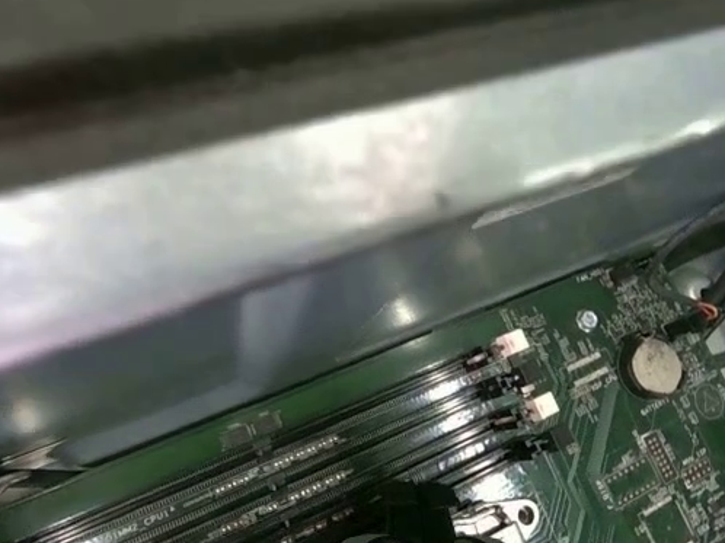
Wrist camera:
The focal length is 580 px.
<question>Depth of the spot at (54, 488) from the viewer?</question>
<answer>approx. 0.149 metres</answer>
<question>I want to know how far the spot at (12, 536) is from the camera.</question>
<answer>approx. 0.143 metres</answer>
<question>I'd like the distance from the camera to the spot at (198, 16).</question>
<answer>approx. 0.027 metres</answer>
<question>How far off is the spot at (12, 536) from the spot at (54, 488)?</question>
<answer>approx. 0.014 metres</answer>
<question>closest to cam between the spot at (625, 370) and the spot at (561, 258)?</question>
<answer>the spot at (561, 258)</answer>
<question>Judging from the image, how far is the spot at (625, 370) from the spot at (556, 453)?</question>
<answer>approx. 0.039 metres</answer>
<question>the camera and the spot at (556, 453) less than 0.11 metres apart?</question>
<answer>no</answer>
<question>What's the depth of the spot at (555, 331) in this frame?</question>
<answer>approx. 0.196 metres</answer>
